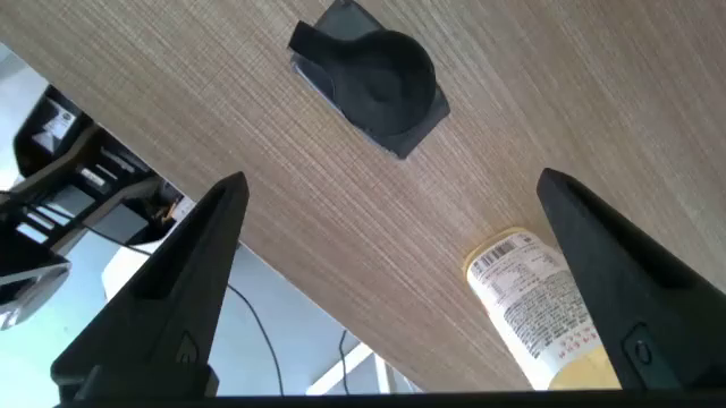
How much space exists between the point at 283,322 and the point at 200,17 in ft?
3.545

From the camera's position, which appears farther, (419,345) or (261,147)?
(419,345)

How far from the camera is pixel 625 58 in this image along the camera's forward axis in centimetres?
23.7

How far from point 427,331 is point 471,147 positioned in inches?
5.78

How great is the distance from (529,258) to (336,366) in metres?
1.136

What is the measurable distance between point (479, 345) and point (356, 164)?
0.592ft

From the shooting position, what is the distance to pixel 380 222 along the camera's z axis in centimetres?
25.7

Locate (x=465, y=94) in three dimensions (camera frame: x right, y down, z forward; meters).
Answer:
(0.065, -0.068, 0.235)

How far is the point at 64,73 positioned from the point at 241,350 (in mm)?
1158

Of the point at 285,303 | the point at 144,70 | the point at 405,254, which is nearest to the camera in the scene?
the point at 144,70

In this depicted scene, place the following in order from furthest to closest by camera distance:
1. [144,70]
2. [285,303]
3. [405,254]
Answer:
[285,303] > [405,254] > [144,70]

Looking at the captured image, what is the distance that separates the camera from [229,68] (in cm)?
21.9

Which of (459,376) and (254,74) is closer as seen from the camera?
(254,74)

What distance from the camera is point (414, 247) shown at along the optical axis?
0.266 meters

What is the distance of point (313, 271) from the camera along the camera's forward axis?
0.266m

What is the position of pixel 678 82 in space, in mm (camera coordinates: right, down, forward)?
(209, -80, 244)

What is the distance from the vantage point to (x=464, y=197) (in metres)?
0.256

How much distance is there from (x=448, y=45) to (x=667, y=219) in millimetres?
211

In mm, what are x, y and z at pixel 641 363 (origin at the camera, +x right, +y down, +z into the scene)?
(58, 34, 77)

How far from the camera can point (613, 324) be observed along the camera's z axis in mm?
87

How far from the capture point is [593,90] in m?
0.241

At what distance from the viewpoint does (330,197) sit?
0.816ft
